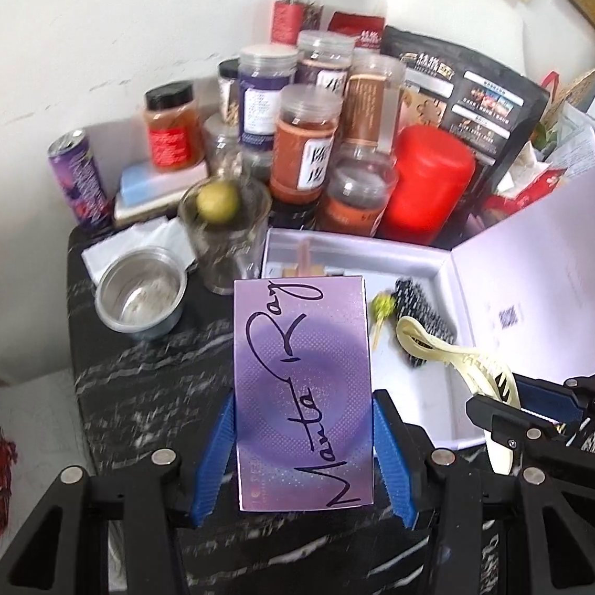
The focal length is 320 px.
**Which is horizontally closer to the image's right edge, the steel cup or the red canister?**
The red canister.

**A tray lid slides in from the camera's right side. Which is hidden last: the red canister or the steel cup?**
The steel cup.

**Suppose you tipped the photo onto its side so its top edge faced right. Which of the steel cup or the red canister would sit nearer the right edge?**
The red canister.

